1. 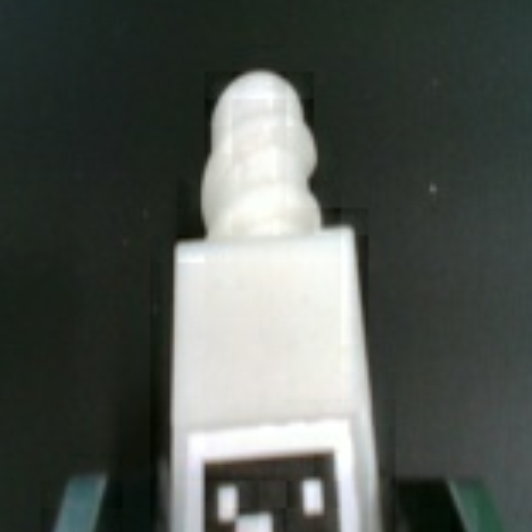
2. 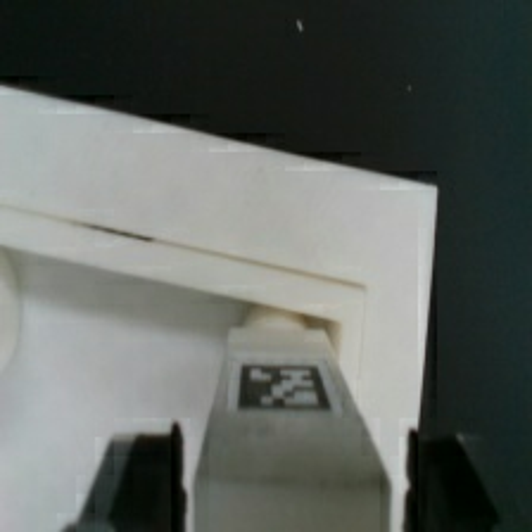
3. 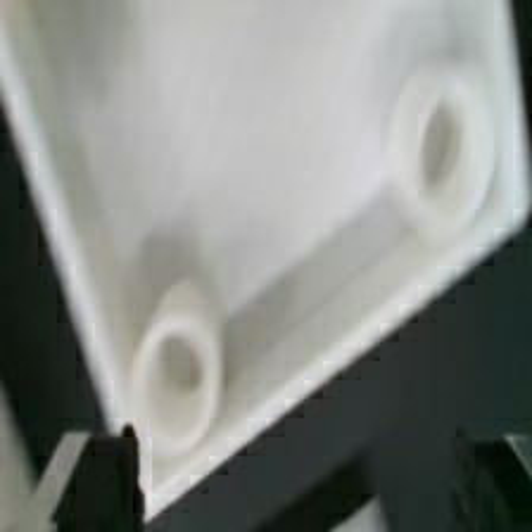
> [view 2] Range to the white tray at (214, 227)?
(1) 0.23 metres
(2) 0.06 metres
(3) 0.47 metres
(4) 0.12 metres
4
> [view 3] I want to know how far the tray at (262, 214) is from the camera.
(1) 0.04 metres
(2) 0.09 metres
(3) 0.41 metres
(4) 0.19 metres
4
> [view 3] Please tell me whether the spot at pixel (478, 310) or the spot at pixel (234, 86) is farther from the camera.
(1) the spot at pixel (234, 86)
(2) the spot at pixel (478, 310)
2
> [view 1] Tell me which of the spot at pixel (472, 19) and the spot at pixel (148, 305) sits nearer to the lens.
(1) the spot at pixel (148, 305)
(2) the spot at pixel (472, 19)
1
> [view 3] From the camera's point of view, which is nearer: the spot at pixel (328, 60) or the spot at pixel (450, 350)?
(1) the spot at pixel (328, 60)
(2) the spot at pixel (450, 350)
1
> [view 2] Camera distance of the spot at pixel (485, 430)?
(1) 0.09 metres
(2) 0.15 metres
2
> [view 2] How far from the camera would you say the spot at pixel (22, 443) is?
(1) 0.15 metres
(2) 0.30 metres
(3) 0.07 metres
1
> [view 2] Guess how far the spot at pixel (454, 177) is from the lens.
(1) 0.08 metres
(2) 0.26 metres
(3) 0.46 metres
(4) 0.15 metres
4
